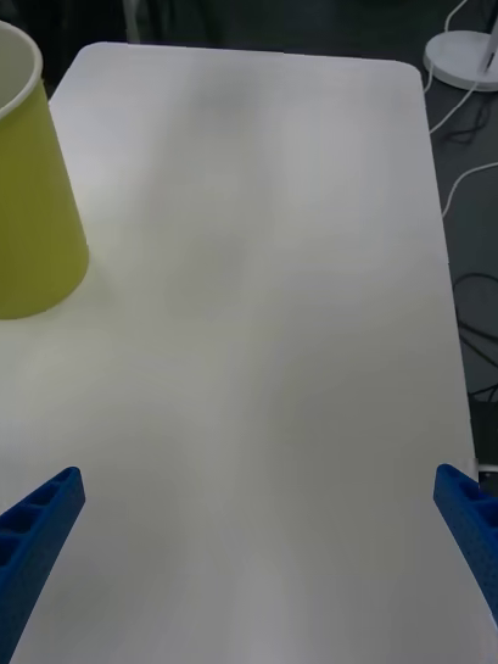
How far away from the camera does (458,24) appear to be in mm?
2525

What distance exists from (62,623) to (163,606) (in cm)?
7.9

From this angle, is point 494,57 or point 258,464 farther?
point 494,57

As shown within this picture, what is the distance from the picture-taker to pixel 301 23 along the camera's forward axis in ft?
8.247

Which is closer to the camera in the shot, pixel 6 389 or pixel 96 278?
pixel 6 389

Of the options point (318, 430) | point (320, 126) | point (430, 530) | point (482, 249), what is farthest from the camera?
point (482, 249)

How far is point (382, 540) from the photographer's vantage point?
1.324 ft

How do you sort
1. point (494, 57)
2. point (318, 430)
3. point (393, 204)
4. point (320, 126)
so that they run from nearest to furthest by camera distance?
point (318, 430), point (393, 204), point (320, 126), point (494, 57)

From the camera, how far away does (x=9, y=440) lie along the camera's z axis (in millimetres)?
458

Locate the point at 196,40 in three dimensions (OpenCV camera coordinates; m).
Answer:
(-0.262, -1.458, 2.420)

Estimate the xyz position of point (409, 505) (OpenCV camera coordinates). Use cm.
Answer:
(14.5, 15.6, 42.1)

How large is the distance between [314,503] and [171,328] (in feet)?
0.784

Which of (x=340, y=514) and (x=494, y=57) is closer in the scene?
(x=340, y=514)

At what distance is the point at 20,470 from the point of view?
17.38 inches

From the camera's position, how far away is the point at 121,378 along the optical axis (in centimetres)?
49.5

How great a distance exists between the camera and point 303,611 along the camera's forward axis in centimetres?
37.4

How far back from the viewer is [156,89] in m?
0.801

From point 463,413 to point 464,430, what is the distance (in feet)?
0.062

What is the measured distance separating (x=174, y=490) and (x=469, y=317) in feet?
4.354

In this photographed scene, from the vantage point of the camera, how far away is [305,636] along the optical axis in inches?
14.34

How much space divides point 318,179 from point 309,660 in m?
0.565

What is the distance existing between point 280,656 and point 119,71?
87.9 cm

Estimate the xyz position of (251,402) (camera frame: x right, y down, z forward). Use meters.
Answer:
(0.003, 0.071, 0.478)
